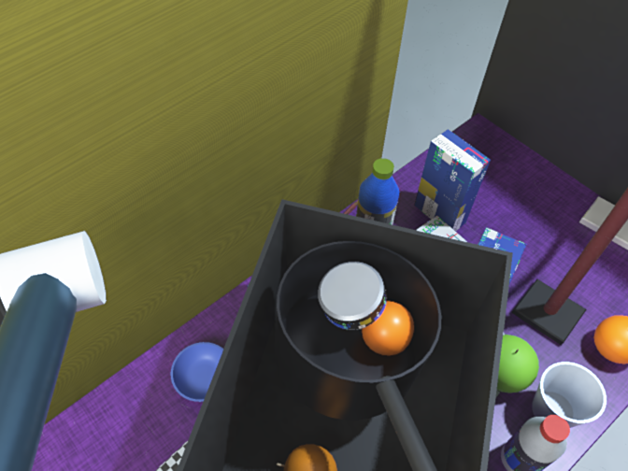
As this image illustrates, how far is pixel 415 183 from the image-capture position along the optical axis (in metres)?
1.120

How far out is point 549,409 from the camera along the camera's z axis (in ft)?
2.695

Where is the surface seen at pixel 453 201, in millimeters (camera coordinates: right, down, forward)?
(223, -55, 997)

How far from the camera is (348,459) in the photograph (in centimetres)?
84.0

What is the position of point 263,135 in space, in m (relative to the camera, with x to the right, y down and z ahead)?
(-0.098, -0.194, 1.175)

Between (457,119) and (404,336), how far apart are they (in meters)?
1.800

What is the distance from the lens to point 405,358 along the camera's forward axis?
2.736 feet

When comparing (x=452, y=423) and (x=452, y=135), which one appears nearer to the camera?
(x=452, y=423)

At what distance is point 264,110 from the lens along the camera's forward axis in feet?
3.698

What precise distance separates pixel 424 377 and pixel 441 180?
0.309 meters

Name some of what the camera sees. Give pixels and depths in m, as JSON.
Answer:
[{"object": "bowl", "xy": [195, 370], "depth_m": 0.905}, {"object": "bottle", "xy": [535, 444], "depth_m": 0.755}, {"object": "can", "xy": [352, 295], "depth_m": 0.778}, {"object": "pot", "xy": [351, 344], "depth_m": 0.838}]

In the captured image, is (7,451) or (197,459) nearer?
(7,451)

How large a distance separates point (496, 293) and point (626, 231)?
0.405 metres

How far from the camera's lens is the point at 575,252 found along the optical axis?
3.422ft

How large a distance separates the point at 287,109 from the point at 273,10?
0.766 ft

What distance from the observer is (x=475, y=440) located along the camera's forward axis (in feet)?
2.263

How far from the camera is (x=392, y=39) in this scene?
1.274 meters

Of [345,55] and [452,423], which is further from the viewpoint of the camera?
[345,55]
